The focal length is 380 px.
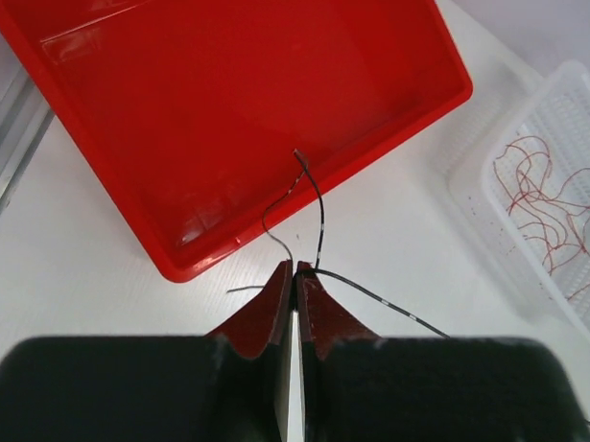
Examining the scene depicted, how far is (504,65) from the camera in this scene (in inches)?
23.34

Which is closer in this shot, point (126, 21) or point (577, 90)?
point (126, 21)

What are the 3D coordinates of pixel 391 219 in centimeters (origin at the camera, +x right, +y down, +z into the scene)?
(13.3, -0.3, 51.7)

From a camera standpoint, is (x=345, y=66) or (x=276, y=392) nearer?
(x=276, y=392)

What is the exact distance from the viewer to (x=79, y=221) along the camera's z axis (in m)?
0.39

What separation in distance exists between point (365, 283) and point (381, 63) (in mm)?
297

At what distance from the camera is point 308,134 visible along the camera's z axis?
0.47 metres

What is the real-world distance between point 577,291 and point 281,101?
1.916 ft

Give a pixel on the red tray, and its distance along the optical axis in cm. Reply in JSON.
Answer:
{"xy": [230, 104], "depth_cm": 43.8}

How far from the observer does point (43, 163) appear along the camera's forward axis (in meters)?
0.38

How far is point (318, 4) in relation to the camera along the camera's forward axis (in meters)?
0.48

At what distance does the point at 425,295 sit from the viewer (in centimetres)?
53.4

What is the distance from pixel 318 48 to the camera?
18.81 inches

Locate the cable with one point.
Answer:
(402, 310)

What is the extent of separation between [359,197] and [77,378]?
0.48 m

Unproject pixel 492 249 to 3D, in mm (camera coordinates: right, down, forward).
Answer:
(299, 43, 562)

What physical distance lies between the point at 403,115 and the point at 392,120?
1.6cm

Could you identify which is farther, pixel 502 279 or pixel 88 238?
pixel 502 279

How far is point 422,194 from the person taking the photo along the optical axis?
53.5 cm
